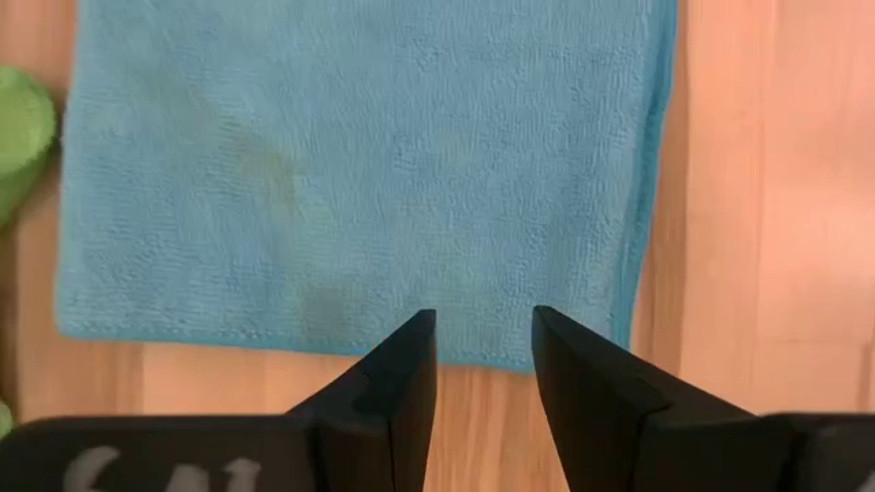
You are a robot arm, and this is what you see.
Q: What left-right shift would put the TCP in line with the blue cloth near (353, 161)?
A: 4.3 centimeters left.
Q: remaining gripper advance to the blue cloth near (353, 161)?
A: About 6.7 centimeters.
